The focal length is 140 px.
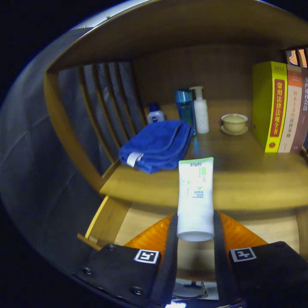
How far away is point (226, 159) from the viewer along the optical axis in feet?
1.076

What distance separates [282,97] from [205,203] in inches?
11.59

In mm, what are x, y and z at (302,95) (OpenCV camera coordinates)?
(295, -158, 142)

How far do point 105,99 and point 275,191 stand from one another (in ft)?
1.650

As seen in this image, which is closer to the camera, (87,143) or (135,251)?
(135,251)

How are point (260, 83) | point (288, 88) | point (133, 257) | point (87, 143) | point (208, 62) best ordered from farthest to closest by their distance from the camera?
point (87, 143), point (208, 62), point (260, 83), point (288, 88), point (133, 257)

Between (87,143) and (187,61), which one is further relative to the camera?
(87,143)

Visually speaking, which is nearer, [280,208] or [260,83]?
[280,208]

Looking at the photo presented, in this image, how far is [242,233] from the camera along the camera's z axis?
0.249 ft

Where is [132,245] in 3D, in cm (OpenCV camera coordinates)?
(-2.2, 7.6, 8.3)

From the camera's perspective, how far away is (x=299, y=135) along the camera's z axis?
0.656 feet

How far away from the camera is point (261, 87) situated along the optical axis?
0.238m

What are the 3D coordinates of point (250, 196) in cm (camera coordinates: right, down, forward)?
(18.8, 9.9, 22.0)

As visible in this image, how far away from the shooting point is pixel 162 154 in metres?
0.338

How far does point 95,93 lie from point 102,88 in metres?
0.030

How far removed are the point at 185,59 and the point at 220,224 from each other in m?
0.473

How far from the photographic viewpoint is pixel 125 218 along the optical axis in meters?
0.391

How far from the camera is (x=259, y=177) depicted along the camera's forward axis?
244mm

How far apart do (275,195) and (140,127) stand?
0.501 m

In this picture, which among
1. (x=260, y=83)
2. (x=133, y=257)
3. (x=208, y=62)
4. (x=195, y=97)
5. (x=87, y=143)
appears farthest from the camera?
(x=87, y=143)

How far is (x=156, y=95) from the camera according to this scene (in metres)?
0.470

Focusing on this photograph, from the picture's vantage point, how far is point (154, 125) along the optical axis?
444 mm

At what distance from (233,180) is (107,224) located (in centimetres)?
35.5
